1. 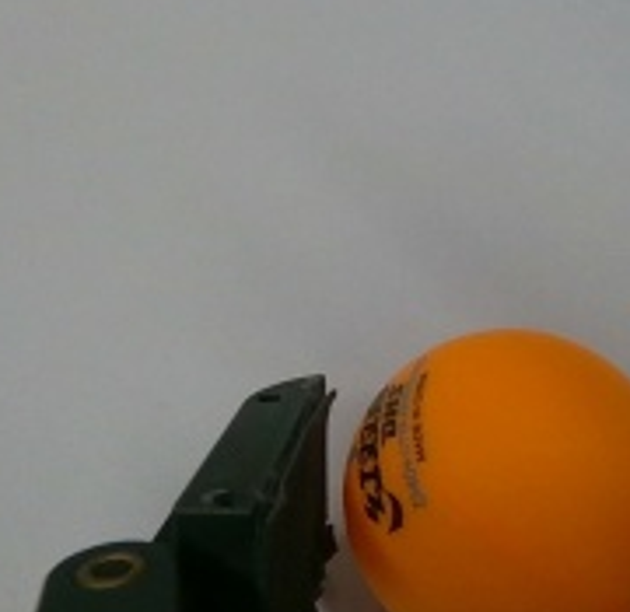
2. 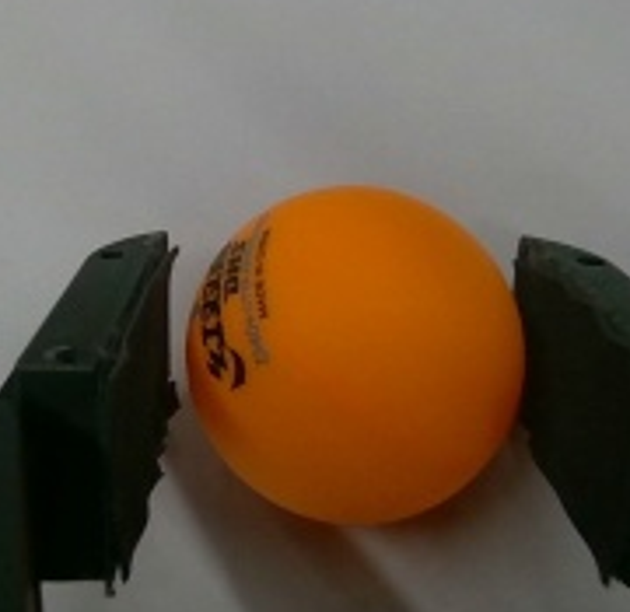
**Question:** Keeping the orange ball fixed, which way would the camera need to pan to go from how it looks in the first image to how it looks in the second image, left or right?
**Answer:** right

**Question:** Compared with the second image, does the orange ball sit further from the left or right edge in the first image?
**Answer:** left

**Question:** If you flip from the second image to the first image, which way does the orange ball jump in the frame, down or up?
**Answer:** down

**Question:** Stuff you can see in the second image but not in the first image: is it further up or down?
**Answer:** down

